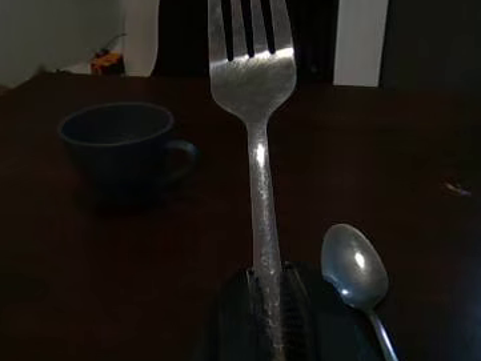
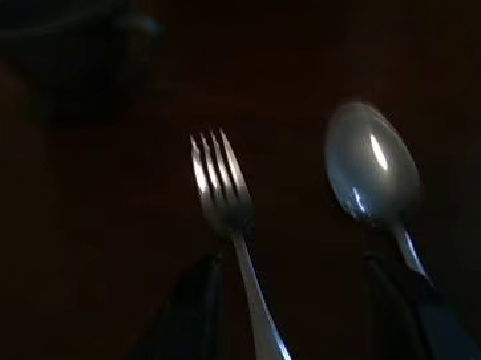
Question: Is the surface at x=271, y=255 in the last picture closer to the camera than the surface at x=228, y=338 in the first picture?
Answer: no

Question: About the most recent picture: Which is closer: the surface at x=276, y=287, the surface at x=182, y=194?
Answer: the surface at x=276, y=287

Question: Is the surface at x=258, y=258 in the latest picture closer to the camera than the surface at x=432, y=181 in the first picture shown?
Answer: yes

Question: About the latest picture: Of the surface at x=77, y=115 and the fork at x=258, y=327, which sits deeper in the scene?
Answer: the surface at x=77, y=115

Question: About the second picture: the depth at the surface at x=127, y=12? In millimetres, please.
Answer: 323 millimetres

